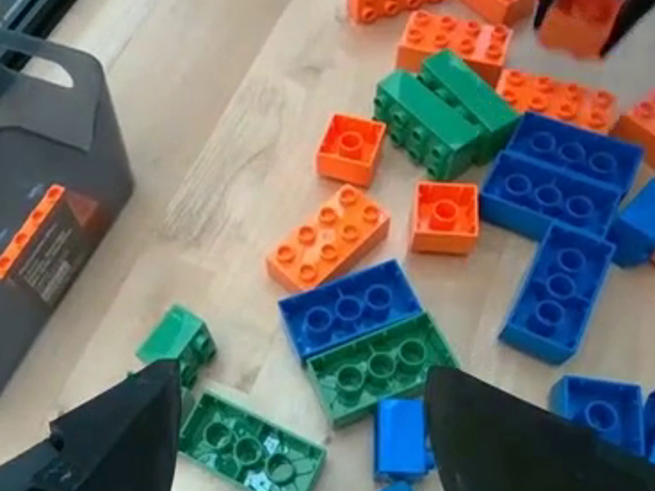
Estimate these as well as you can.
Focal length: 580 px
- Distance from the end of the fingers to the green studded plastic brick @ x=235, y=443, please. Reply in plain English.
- Straight-line range from the fingertips to the green studded plastic brick @ x=235, y=443: 16.9 cm.
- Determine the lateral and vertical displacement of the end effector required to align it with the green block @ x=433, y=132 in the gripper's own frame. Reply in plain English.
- In the gripper's frame, pointing the fingers straight at the green block @ x=433, y=132 calls for a shift of 8.8 cm right and 3.3 cm up.
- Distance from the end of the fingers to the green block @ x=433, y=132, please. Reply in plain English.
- Straight-line range from the fingertips to the green block @ x=433, y=132: 25.2 cm.
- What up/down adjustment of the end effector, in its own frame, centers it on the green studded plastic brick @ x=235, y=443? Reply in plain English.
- The gripper's vertical error to the green studded plastic brick @ x=235, y=443, expressed in its own frame, is 10.1 cm down.
